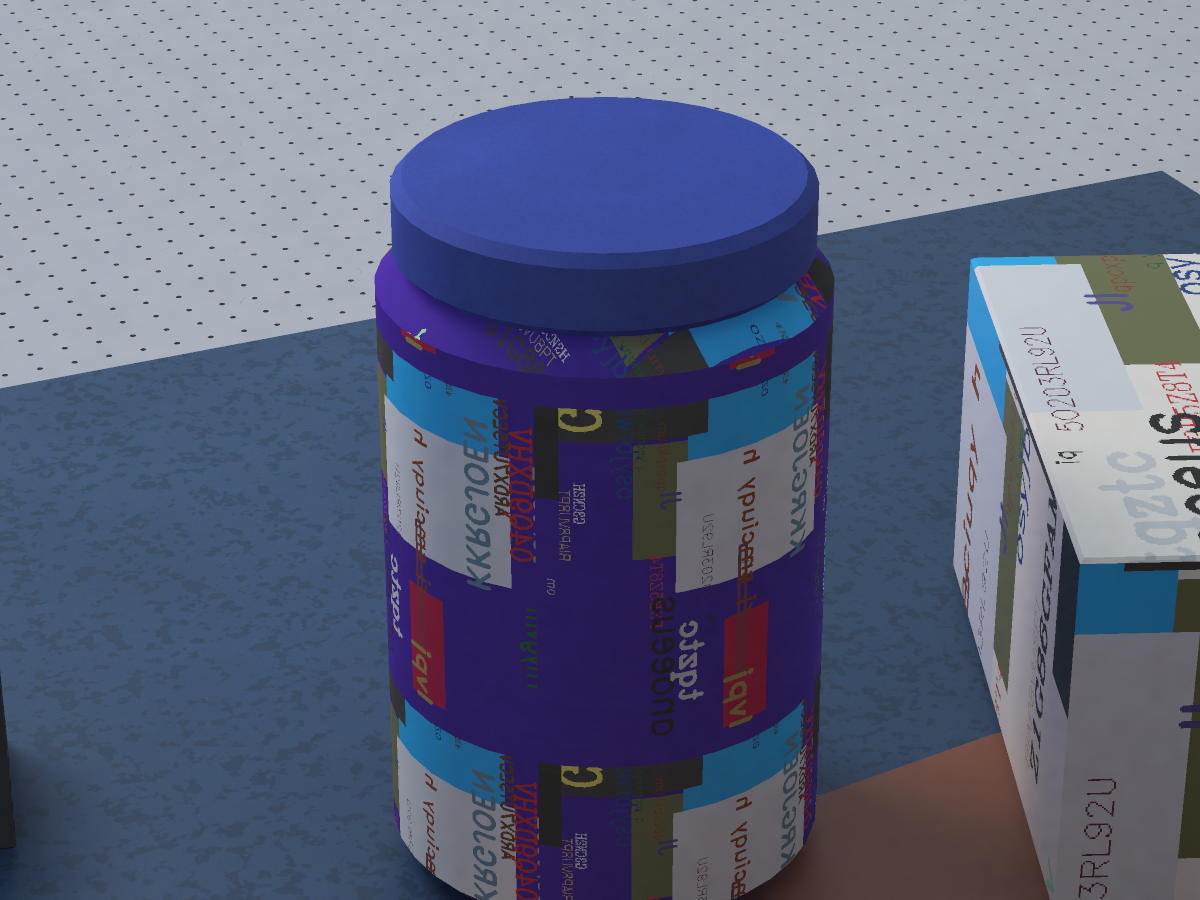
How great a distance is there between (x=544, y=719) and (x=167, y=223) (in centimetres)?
238.4

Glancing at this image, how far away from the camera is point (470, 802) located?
572mm

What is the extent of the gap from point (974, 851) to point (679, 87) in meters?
2.63

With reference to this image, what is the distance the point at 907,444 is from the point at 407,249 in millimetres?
240

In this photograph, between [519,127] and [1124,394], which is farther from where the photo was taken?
[1124,394]

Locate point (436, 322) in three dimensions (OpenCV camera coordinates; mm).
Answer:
(-27, -21, 537)

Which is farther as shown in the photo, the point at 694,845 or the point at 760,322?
the point at 694,845

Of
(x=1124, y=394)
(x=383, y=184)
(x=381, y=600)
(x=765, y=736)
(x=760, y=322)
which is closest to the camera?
(x=760, y=322)

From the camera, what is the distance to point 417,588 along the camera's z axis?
0.56m

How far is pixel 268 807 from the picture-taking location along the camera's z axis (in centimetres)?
61.8

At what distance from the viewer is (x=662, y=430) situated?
0.53 metres

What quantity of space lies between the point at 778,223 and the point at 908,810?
0.14m

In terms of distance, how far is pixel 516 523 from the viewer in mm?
540

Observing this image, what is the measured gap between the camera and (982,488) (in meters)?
0.66

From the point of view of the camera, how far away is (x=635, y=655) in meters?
0.55

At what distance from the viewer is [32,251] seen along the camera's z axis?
2841mm

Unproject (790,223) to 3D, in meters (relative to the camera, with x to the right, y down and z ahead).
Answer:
(0.032, -0.038, 0.534)

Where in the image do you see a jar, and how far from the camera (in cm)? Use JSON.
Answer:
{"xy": [604, 499], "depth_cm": 53.4}
